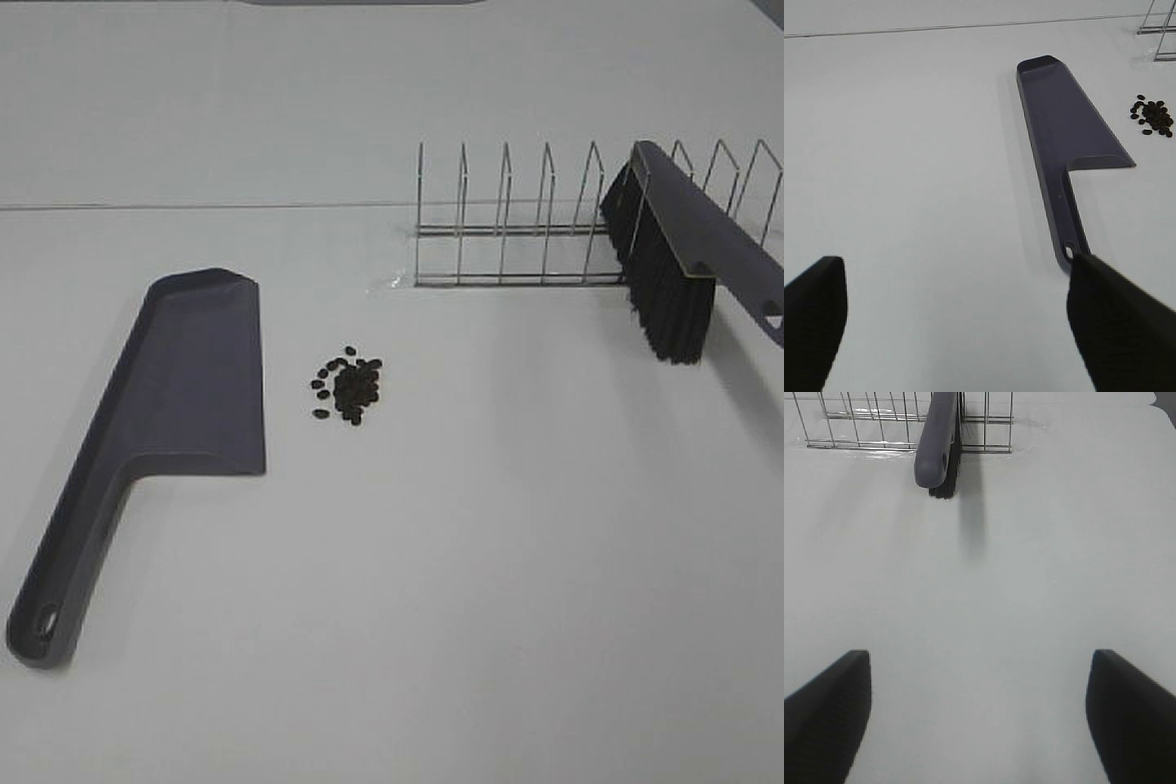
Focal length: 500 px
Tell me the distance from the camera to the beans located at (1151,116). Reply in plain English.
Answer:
From where the picture was taken, the beans located at (1151,116) are about 60.1 cm away.
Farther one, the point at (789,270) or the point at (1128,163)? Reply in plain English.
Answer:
Depth comparison of the point at (789,270) and the point at (1128,163): the farther is the point at (1128,163).
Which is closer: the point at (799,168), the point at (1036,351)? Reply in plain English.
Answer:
Of the point at (799,168) and the point at (1036,351), the camera is closer to the point at (1036,351).
